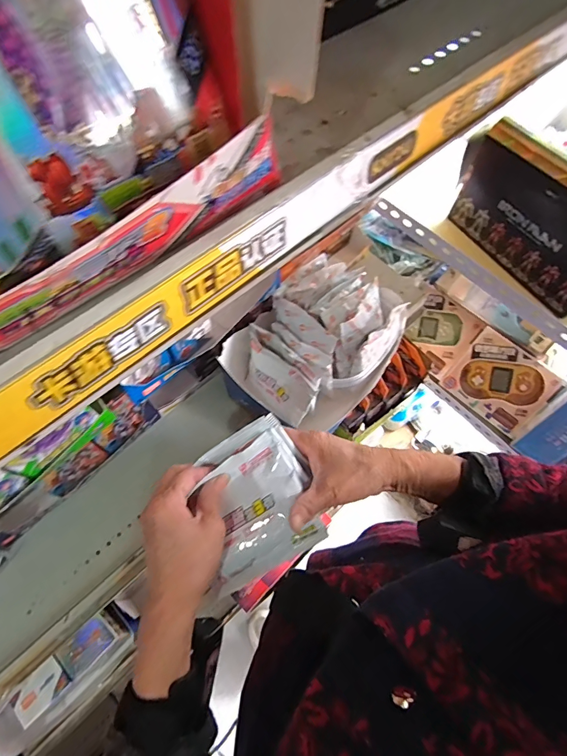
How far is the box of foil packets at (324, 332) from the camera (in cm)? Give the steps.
Edges: (375, 277), (253, 409)
Real span ≈ 23.4 cm
Apparent span = √((375 - 253)² + (409 - 277)²) = 180 px
Focal length ≈ 410 px
Depth = focal length × real span / apparent span = 410 × 23.4 / 180 = 53.3 cm
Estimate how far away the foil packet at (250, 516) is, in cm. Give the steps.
Edges: (210, 592), (324, 526)
Real span ≈ 11.4 cm
Apparent span = √((324 - 210)² + (592 - 526)²) = 132 px
Depth = focal length × real span / apparent span = 410 × 11.4 / 132 = 35.4 cm
